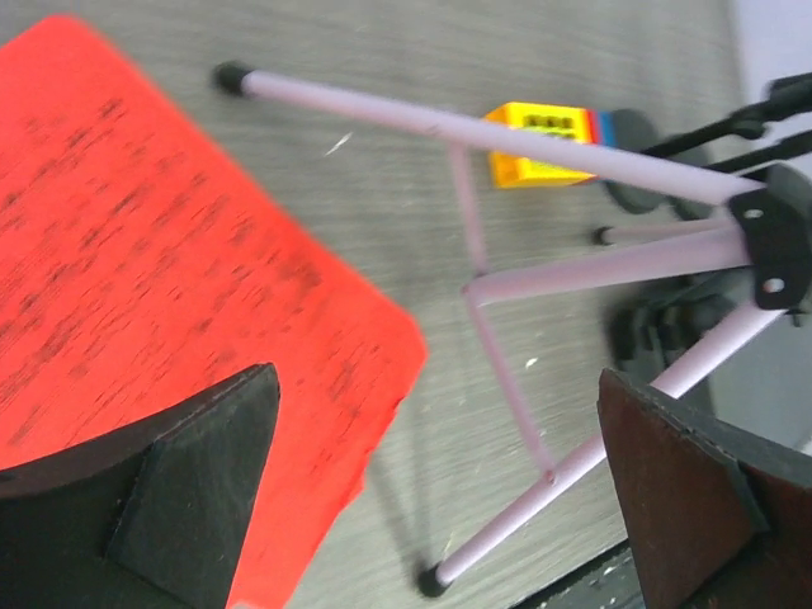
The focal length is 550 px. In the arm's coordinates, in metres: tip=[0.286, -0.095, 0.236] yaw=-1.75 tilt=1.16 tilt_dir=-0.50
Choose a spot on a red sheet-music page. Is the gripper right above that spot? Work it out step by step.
Red sheet-music page: pixel (118, 275)
Spot straight below the gripper: (216, 391)
Error right in the image ≈ -0.058 m
Error up in the image ≈ 0.061 m
Image right, in the arm's axes = (cos(yaw), sin(yaw)) = (cos(-1.75), sin(-1.75)) = (-0.178, -0.984)
Image up, in the arm's axes = (-sin(yaw), cos(yaw)) = (0.984, -0.178)
Move = error right × image right + error up × image up = -0.058 × (-0.178, -0.984) + 0.061 × (0.984, -0.178) = (0.070, 0.046) m
Target = tip + move = (0.286, -0.095) + (0.070, 0.046) = (0.356, -0.049) m
Length of the move = √(0.070² + 0.046²) = 0.084 m
Lined up (within 0.02 m)? 0.084 ≥ 0.02, so no
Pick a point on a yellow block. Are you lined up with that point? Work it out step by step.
Yellow block: pixel (558, 121)
Spot straight below the gripper: (216, 391)
Error right in the image ≈ 0.264 m
Error up in the image ≈ 0.242 m
Image right, in the arm's axes = (cos(yaw), sin(yaw)) = (cos(-1.75), sin(-1.75)) = (-0.178, -0.984)
Image up, in the arm's axes = (-sin(yaw), cos(yaw)) = (0.984, -0.178)
Move = error right × image right + error up × image up = 0.264 × (-0.178, -0.984) + 0.242 × (0.984, -0.178) = (0.191, -0.303) m
Target = tip + move = (0.286, -0.095) + (0.191, -0.303) = (0.477, -0.398) m
Length of the move = √(0.191² + (-0.303)²) = 0.358 m
Lined up (within 0.02 m)? 0.358 ≥ 0.02, so no
